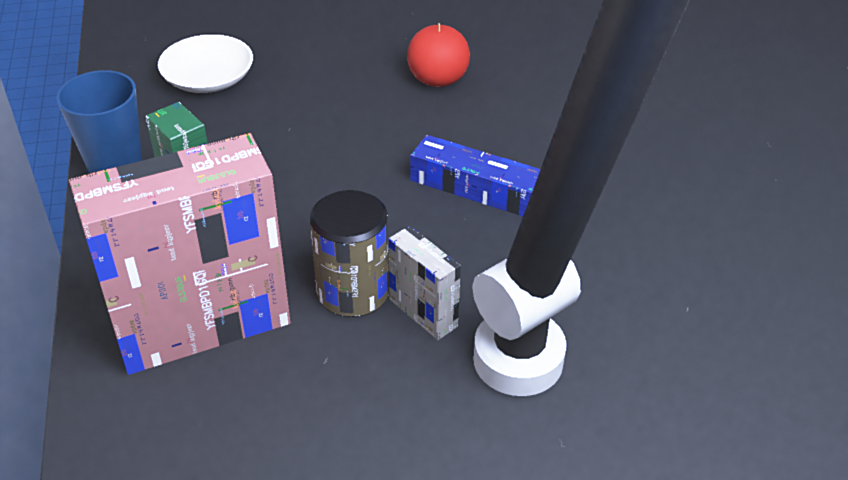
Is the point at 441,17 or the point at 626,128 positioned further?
the point at 441,17

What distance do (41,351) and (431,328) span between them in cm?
126.5

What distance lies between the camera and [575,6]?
57.03 inches

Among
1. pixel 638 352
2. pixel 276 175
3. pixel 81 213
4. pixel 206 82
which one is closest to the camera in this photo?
pixel 81 213

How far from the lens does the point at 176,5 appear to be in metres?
1.442

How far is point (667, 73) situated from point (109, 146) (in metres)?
0.705

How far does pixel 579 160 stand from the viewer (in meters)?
0.730

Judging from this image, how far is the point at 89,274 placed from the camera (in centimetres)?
105.9

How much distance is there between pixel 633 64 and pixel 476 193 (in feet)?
1.623

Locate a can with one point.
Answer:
(350, 252)

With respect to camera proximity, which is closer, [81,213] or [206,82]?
[81,213]

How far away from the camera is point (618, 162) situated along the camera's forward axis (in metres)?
1.198

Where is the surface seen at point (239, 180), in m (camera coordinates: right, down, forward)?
(-0.157, -0.051, 0.871)

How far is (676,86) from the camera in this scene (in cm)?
130.9

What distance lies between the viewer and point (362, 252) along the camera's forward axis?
3.135 feet

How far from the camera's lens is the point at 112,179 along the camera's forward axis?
2.855 ft

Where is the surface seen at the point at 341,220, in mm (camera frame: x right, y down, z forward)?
(-78, -18, 959)

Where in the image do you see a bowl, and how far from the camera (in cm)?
(205,63), 133.1 cm

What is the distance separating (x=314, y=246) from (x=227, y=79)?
0.420 metres
